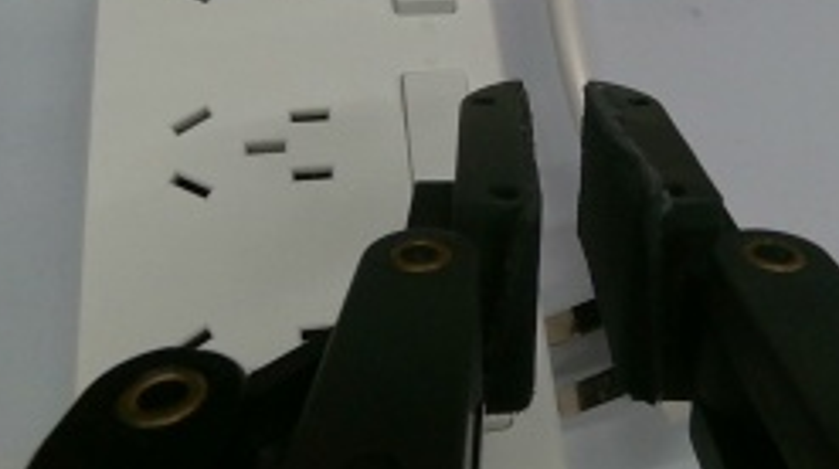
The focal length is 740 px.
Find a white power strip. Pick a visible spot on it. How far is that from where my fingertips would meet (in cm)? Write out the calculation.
Where the fingertips would meet: at (569, 182), depth ≈ 11.2 cm
White power strip: at (300, 39), depth ≈ 16.1 cm
Ahead = object depth − fingertip depth = 16.1 − 11.2 = 4.9 cm
Right of the fingertips ≈ -5.4 cm
Down from the fingertips ≈ -2.8 cm
Straight-line distance = √(ahead² + right² + down²) = √(4.9² + (-5.4)² + (-2.8)²) = 7.8 cm
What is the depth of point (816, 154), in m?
0.199
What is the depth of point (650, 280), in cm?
8.5
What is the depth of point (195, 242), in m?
0.141
